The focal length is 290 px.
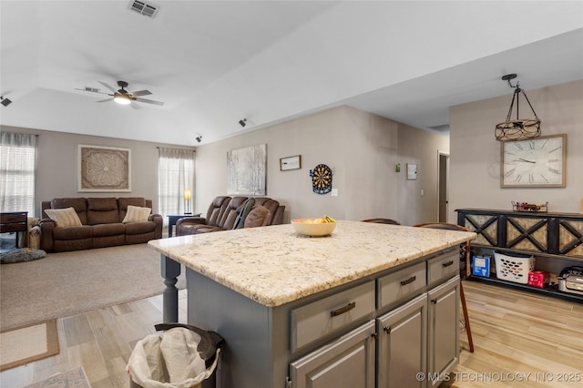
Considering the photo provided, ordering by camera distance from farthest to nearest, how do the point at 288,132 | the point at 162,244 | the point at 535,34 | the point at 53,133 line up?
the point at 53,133, the point at 288,132, the point at 535,34, the point at 162,244

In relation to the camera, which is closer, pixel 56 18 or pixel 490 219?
pixel 56 18

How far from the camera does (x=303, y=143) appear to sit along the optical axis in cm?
502

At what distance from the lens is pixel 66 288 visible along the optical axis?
351 centimetres

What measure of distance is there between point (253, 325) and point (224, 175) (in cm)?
646

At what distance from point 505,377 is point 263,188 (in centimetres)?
466

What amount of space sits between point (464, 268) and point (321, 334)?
2833 mm

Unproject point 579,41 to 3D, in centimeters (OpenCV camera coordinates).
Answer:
(247, -131, 246)

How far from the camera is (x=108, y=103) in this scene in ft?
20.0

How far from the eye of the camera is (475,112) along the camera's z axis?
424cm

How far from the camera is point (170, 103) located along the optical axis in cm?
619

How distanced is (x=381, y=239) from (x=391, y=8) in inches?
89.1

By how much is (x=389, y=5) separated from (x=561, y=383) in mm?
3193

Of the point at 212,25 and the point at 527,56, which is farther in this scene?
the point at 212,25

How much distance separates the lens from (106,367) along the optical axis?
198 cm

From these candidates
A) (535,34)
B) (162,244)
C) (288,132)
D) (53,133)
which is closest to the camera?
(162,244)

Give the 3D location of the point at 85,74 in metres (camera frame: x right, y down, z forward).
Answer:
(-3.30, -1.92, 4.59)

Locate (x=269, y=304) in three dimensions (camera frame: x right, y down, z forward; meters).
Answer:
(-0.06, 0.32, 0.82)

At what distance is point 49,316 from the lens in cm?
275

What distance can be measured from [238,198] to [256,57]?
109 inches

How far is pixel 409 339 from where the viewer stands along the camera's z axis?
1420mm

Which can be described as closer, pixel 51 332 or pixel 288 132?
pixel 51 332

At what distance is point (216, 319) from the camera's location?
1207 mm
